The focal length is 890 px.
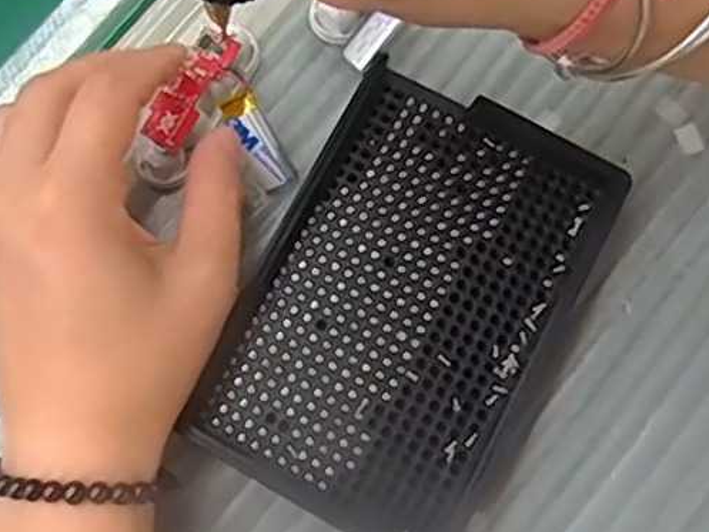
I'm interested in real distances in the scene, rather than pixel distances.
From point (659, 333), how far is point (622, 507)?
2.25 inches

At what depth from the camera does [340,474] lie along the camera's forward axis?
0.278 meters

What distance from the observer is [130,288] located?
23.6 centimetres

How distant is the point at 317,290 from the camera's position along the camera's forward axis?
0.287 meters

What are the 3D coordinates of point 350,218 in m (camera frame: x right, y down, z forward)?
(-0.002, -0.016, 0.291)

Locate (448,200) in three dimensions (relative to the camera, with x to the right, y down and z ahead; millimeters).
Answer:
(30, -22, 294)

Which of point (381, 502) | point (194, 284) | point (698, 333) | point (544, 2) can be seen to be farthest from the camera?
point (698, 333)

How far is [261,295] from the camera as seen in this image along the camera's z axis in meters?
0.285

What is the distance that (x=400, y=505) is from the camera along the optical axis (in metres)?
0.277

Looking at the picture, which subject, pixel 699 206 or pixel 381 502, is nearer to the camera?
pixel 381 502

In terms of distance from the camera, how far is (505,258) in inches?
11.51

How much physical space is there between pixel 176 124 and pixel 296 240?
56 millimetres

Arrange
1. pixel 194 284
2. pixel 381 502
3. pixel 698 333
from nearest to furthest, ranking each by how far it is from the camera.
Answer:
pixel 194 284
pixel 381 502
pixel 698 333

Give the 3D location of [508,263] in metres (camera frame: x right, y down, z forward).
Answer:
(0.049, -0.001, 0.292)

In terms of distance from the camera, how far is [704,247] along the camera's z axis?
312 millimetres

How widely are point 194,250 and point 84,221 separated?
0.035m

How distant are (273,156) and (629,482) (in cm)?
15.4

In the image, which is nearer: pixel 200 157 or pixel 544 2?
pixel 544 2

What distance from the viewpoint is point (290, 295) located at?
28.6 centimetres

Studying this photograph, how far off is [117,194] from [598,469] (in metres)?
0.175

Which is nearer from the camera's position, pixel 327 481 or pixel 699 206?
pixel 327 481

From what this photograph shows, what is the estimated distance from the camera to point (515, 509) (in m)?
0.298

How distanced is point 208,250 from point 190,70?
0.074m
